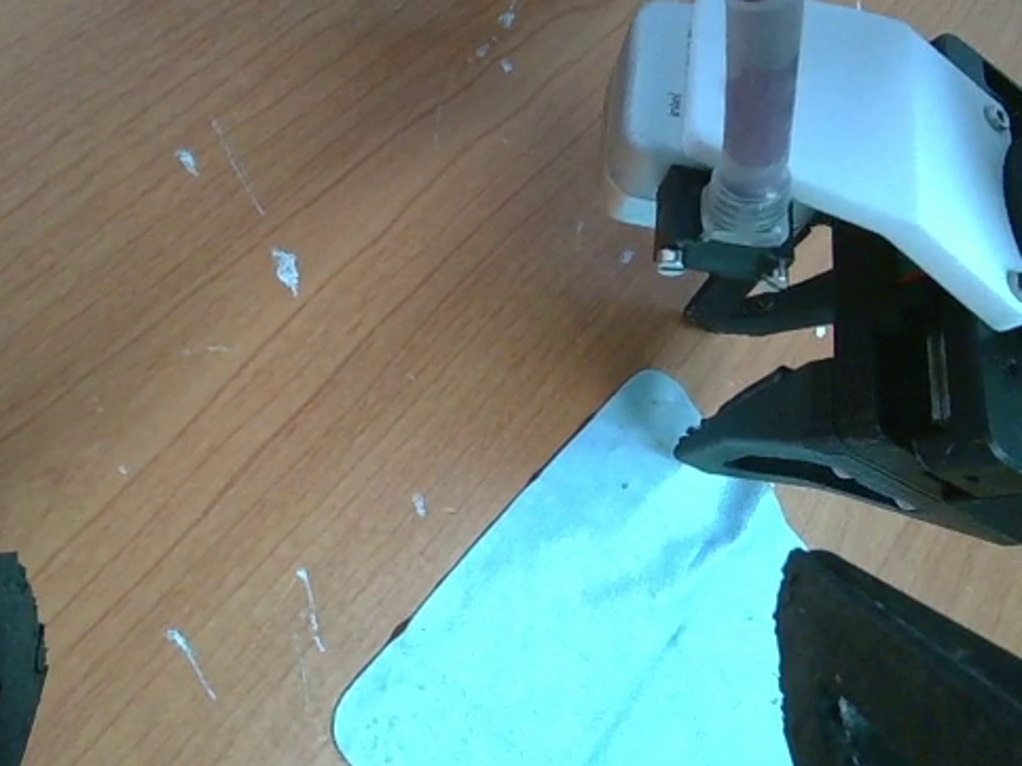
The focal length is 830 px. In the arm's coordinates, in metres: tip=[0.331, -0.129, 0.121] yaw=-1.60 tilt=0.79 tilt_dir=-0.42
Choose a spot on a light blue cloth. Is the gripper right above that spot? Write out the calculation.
Light blue cloth: at (591, 661)
Going straight down, the gripper lands at: (237, 573)
Error right in the image: about 0.097 m
Error up in the image: about -0.024 m
Image right, in the arm's axes = (cos(yaw), sin(yaw)) = (cos(-1.60), sin(-1.60)) = (-0.029, -1.000)
Image up, in the arm's axes = (-sin(yaw), cos(yaw)) = (1.000, -0.029)
Move = error right * image right + error up * image up = 0.097 * (-0.029, -1.000) + (-0.024) * (1.000, -0.029) = (-0.027, -0.096) m
Goal = tip + move = (0.331, -0.129) + (-0.027, -0.096) = (0.304, -0.225) m
Length of the move = sqrt((-0.027)^2 + (-0.096)^2) = 0.100 m
Lined up (within 0.02 m)? 0.100 >= 0.02, so no
